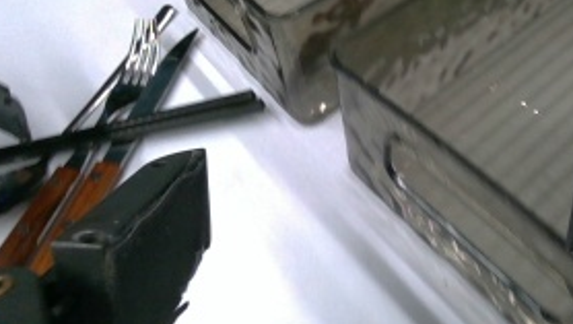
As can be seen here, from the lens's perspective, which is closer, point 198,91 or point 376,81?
point 376,81

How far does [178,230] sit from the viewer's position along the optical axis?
82mm

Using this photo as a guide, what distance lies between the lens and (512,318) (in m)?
0.167

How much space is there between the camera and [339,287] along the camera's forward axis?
196 mm

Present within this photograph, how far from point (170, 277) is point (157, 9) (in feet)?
0.964

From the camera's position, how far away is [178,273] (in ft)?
0.271

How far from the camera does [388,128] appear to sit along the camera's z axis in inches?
6.22

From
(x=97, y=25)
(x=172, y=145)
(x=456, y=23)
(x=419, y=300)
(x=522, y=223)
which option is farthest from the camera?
(x=97, y=25)

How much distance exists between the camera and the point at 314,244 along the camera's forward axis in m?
0.209

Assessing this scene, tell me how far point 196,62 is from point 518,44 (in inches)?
7.84

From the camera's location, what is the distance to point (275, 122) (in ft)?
0.831

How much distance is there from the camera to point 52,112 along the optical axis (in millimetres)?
292

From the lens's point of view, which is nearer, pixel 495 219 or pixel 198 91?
pixel 495 219

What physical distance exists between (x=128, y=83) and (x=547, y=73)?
249 mm

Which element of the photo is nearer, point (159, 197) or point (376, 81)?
point (159, 197)

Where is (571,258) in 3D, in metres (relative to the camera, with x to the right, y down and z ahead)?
(0.068, 0.023, 0.101)

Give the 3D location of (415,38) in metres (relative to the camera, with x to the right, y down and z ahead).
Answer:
(0.059, -0.056, 0.195)

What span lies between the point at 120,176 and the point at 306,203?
10.3 cm

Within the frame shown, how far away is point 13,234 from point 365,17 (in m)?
0.197

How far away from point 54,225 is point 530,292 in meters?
0.214

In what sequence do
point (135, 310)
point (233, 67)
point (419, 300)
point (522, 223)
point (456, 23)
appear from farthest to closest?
point (233, 67)
point (456, 23)
point (419, 300)
point (522, 223)
point (135, 310)

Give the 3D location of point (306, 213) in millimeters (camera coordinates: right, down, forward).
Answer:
(10, 25, 219)

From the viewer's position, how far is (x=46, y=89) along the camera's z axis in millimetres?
306
